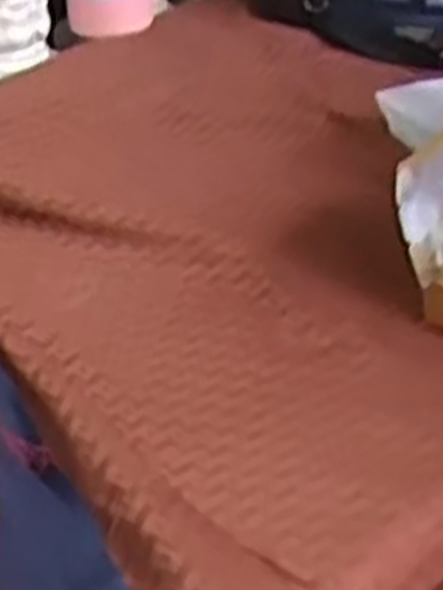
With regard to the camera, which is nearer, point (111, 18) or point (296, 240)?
point (296, 240)

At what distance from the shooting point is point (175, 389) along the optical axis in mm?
775

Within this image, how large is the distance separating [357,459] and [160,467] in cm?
12.8

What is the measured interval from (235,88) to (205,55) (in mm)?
61

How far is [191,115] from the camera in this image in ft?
3.642

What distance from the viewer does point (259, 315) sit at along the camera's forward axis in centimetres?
85.1

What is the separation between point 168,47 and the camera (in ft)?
3.862

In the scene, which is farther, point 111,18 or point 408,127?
point 111,18

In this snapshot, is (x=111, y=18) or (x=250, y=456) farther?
(x=111, y=18)

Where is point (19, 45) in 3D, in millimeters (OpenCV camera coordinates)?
(-213, -264, 1155)

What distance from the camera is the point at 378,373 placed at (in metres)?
0.807

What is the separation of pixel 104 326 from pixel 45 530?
1.184 ft

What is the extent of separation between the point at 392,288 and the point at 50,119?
0.374 metres

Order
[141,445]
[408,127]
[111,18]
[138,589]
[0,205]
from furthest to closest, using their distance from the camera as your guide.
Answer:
1. [111,18]
2. [408,127]
3. [0,205]
4. [141,445]
5. [138,589]

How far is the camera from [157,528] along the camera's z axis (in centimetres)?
63.2

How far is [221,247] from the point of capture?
0.911 meters

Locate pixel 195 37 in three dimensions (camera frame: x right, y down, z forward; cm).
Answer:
(-2.8, -27.8, 120.0)

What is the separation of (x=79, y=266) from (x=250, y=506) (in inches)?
11.08

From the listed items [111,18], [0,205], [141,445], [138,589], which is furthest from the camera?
[111,18]

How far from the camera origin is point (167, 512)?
0.645 m

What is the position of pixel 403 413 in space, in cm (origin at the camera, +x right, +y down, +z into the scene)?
(12.2, 8.0, 77.0)

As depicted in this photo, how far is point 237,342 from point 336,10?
0.547 m

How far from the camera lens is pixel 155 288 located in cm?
87.0
